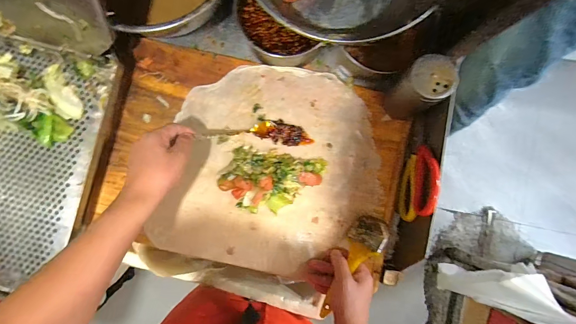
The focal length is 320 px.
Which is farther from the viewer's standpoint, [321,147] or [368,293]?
[321,147]

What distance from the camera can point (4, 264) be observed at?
456 millimetres

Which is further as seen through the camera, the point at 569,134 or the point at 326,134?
the point at 569,134

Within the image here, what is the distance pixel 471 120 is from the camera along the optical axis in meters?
0.934

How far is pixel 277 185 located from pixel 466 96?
0.620 m

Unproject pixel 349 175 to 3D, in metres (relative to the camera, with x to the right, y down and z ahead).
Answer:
(0.102, 0.023, 0.545)

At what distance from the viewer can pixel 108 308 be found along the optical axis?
1257 millimetres

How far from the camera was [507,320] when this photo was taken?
959 mm

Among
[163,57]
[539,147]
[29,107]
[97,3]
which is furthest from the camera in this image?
[539,147]

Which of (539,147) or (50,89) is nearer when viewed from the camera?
(50,89)

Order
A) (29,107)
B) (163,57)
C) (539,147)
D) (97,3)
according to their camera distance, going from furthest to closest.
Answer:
1. (539,147)
2. (163,57)
3. (29,107)
4. (97,3)

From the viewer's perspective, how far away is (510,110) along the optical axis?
1.260 metres

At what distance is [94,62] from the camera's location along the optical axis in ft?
1.576

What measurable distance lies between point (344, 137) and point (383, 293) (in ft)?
3.660

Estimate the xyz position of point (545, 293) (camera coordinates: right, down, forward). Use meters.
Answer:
(0.638, 0.327, 0.832)

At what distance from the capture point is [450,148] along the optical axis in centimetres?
131.6

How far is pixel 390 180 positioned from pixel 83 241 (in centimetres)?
44.8

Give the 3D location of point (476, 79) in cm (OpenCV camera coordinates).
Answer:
(45.1, -19.7, 80.5)

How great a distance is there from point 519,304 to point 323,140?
0.765 meters

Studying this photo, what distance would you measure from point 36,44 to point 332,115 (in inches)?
18.61

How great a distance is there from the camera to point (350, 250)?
0.511 meters

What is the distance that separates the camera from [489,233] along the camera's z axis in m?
1.352

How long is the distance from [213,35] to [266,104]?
0.161 meters
